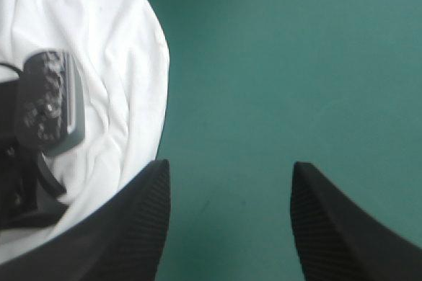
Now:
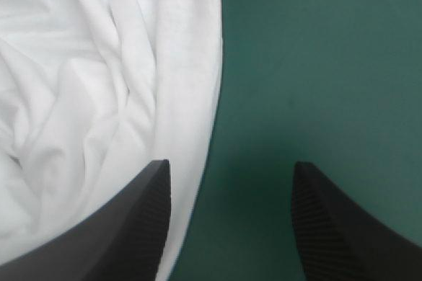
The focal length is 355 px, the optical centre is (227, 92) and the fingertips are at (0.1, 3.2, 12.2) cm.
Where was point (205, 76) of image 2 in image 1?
[157, 114]
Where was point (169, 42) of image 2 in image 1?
[137, 96]
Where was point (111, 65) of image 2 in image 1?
[100, 109]
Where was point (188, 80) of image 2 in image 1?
[147, 116]
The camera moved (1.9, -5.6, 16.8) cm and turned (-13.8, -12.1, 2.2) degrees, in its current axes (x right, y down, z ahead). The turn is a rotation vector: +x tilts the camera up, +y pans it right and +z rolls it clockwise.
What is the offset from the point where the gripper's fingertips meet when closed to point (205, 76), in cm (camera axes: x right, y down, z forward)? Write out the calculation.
Match in image 1: (157, 114)
Lens distortion: small
Corrected for the turn = (157, 114) rotated by (13.8, 12.1, -2.2) degrees = (232, 29)
Shift in y = 29 − 76 = -47 px
Pixels from centre = 29 − 92 = -63 px
Depth = (focal length × move down − pixels from centre × move ahead) / shift = (355 × (-5.6) − (-63) × 16.8) / (-47) = (-1988 − (-1058.4)) / (-47) = -929.6 / (-47) = 19.8 cm
Right of the camera = (x − centre x) × depth / focal length = (205 − 227) × 19.8 / 355 = -1.2 cm
Down from the camera = (y − centre y) × depth / focal length = (76 − 92) × 19.8 / 355 = -0.9 cm
From the fingertips = (right, down, depth) − fingertips = (-1.2, -0.9, 19.8) − (0.1, 3.2, 12.2) = (-1.3, -4.1, 7.6) cm
Is that point where the fingertips would close? no
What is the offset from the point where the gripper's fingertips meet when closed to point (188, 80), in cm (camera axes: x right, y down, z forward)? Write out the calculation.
Match in image 1: (147, 116)
Lens distortion: small
Corrected for the turn = (147, 116) rotated by (13.8, 12.1, -2.2) degrees = (222, 32)
Shift in y = 32 − 80 = -48 px
Pixels from centre = 32 − 92 = -60 px
Depth = (focal length × move down − pixels from centre × move ahead) / shift = (355 × (-5.6) − (-60) × 16.8) / (-48) = (-1988 − (-1008)) / (-48) = -980 / (-48) = 20.4 cm
Right of the camera = (x − centre x) × depth / focal length = (188 − 227) × 20.4 / 355 = -2.2 cm
Down from the camera = (y − centre y) × depth / focal length = (80 − 92) × 20.4 / 355 = -0.7 cm
From the fingertips = (right, down, depth) − fingertips = (-2.2, -0.7, 20.4) − (0.1, 3.2, 12.2) = (-2.3, -3.9, 8.2) cm
Is that point where the fingertips would close? no
